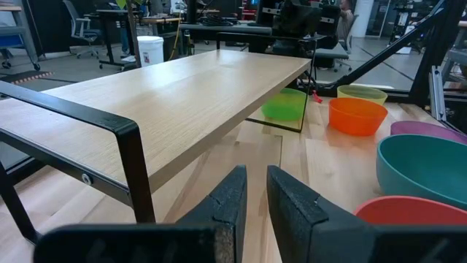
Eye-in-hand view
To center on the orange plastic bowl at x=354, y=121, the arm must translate right.
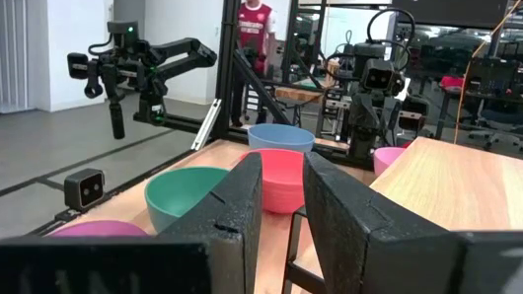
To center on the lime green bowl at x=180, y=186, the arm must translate left.
